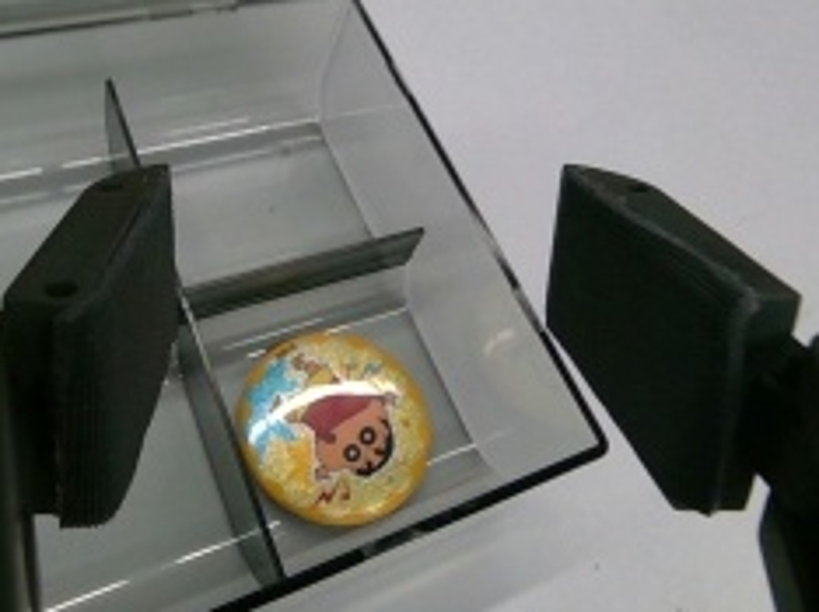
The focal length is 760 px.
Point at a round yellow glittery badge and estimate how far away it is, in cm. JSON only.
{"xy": [334, 414], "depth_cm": 16.5}
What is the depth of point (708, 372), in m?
0.07
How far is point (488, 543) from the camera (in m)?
0.17
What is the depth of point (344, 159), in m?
0.21
